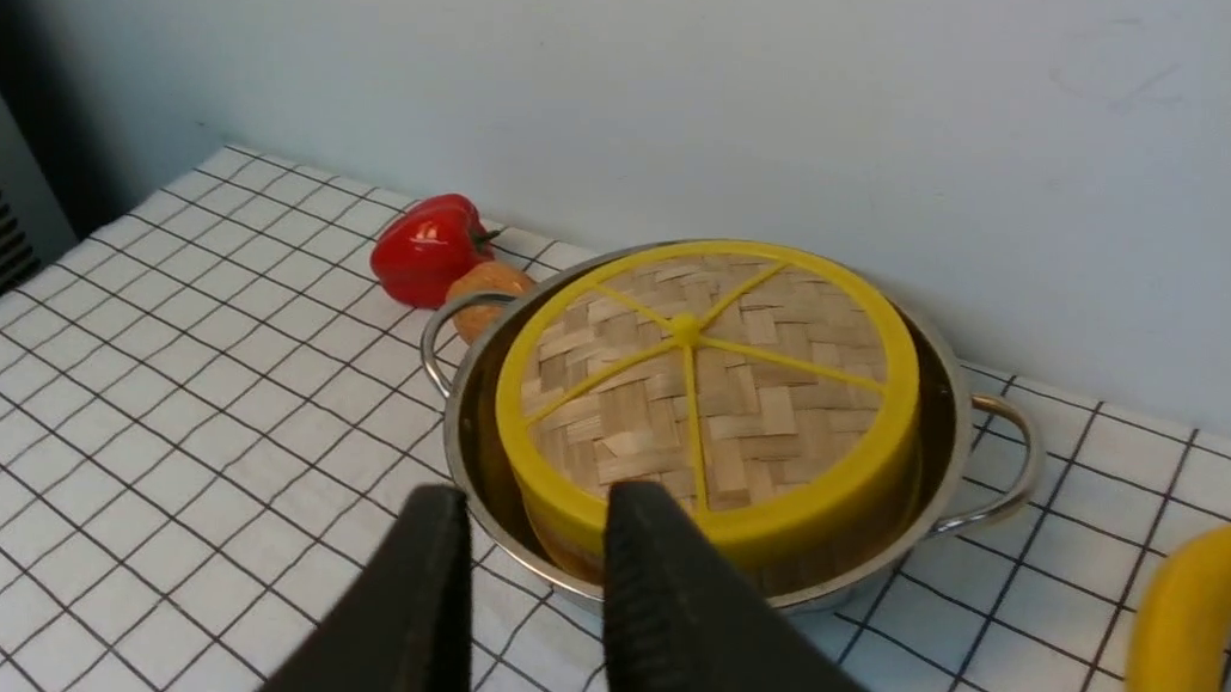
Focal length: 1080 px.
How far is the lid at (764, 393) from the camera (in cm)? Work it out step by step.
Real size ~ 21.7 cm
Edge pixels: (502, 373), (915, 406)
Size in pixels = sqrt((915 - 502)**2 + (406 - 373)**2) = 414 px
Distance from the camera = focal length * real size / size in pixels = 1080 * 21.7 / 414 = 56.6 cm
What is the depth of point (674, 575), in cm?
9.3
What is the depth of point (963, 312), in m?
0.663
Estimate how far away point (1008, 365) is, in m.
0.664
